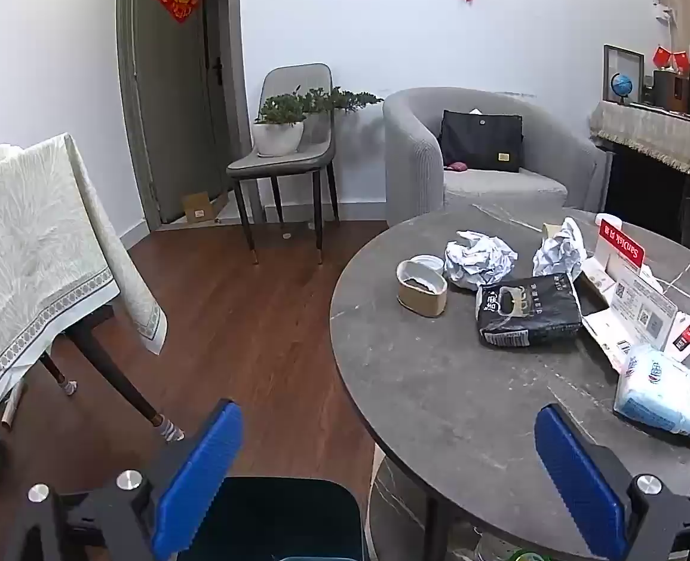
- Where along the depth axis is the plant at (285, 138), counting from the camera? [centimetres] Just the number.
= 142.0
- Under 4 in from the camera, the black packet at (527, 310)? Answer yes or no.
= no
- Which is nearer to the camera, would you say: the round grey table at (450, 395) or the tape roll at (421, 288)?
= round grey table
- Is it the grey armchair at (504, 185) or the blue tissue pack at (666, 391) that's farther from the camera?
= grey armchair
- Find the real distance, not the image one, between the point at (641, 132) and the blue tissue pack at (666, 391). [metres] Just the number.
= 1.439
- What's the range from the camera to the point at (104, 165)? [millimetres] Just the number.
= 1769
